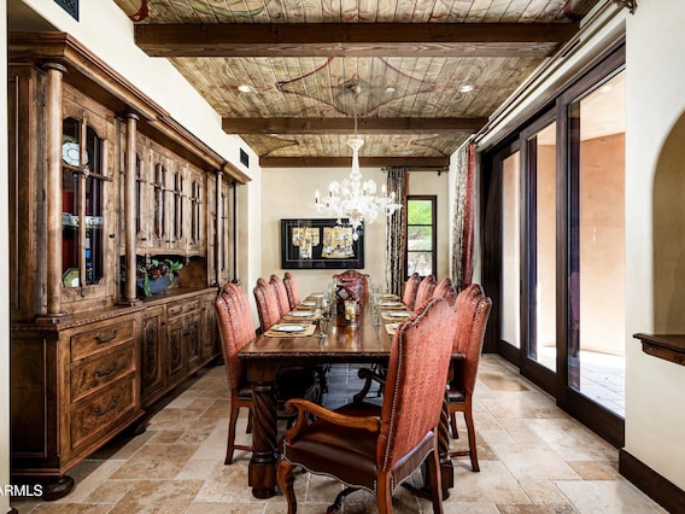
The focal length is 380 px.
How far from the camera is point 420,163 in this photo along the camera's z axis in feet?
21.2

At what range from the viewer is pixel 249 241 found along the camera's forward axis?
585 centimetres

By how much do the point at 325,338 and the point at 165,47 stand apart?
2375 mm

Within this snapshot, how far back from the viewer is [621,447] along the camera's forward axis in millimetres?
2461

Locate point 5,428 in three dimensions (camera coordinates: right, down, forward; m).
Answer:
(-1.54, 0.79, 1.76)

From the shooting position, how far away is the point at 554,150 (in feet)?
14.1

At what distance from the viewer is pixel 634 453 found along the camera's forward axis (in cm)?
216

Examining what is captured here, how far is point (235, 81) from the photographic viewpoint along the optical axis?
3699 mm

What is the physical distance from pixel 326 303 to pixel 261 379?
4.40 feet

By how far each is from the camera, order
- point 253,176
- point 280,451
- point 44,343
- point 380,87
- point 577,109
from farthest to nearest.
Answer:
point 253,176 → point 380,87 → point 577,109 → point 280,451 → point 44,343

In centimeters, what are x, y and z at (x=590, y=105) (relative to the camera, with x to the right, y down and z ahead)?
(207, -126, 320)

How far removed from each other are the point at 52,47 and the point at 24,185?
0.72 m

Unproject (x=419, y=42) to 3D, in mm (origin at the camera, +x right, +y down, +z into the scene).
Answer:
(542, -1516, 2720)

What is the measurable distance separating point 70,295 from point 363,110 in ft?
11.3

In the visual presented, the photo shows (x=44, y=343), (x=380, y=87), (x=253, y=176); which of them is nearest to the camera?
(x=44, y=343)

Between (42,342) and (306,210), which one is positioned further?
(306,210)

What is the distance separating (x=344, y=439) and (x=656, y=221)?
1.95 m

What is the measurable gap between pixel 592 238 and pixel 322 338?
4125 millimetres

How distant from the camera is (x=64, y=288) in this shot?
2.19 m

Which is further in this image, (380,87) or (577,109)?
(380,87)

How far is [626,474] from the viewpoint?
7.18ft

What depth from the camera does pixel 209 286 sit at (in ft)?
14.8
